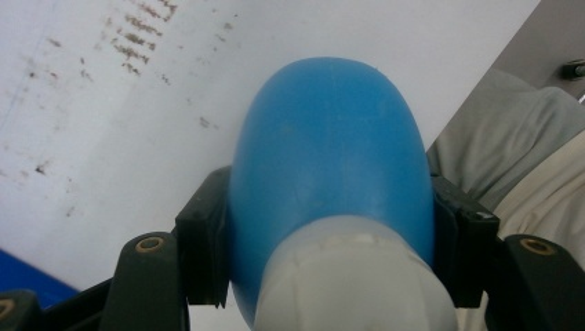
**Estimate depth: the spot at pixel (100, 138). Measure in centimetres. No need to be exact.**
~24 centimetres

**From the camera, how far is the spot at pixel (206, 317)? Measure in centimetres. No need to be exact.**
~27 centimetres

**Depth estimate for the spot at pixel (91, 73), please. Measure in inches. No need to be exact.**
~9 inches

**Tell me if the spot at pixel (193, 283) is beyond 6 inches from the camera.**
No

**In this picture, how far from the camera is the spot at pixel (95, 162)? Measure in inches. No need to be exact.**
~10 inches

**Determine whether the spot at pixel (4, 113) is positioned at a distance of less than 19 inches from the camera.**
Yes

